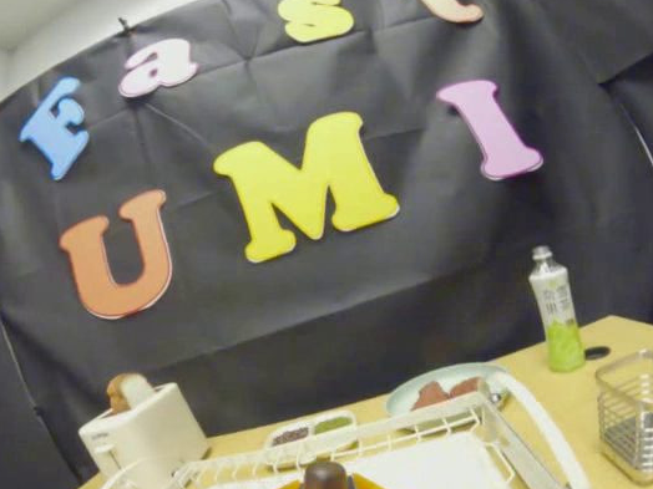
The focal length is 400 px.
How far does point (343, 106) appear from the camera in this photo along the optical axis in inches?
36.42

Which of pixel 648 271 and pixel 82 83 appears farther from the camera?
pixel 82 83

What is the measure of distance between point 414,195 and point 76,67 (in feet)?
3.64

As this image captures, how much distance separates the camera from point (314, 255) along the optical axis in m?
0.88

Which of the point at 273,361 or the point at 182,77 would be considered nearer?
the point at 273,361

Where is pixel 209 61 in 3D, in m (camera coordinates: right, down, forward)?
(-0.305, -0.588, 0.948)

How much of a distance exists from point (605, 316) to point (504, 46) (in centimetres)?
86.7

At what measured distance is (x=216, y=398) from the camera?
826 millimetres

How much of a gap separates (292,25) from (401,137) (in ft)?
1.65

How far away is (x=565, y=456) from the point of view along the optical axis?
19.9 centimetres

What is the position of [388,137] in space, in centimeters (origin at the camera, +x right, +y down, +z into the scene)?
(14.1, -29.4, 91.0)

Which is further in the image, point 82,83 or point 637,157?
point 82,83

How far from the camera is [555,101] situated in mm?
876

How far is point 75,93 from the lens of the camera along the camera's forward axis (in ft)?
3.08

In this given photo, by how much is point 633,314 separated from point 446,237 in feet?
1.83

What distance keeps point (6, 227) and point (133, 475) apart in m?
0.87

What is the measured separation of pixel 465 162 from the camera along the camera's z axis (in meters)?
0.88

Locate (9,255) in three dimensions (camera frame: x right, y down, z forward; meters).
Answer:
(-0.850, -0.022, 0.833)

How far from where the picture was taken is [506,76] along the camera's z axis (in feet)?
2.95

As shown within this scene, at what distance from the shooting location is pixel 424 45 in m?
0.94

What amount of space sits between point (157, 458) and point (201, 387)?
0.37m
